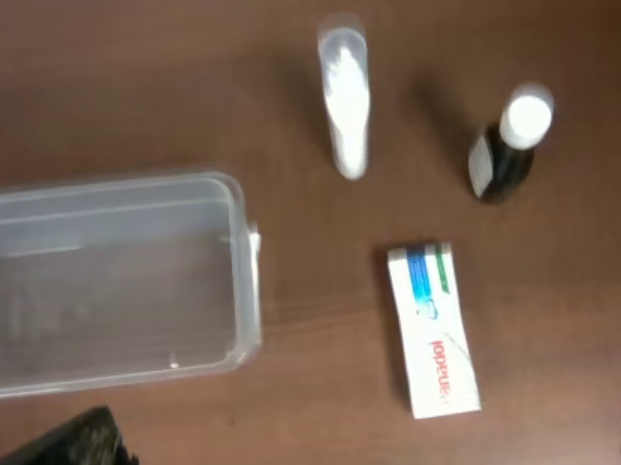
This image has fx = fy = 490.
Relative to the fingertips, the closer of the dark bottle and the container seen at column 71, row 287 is the dark bottle.
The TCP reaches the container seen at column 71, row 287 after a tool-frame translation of 239 mm to the left, 124 mm down and 287 mm forward.
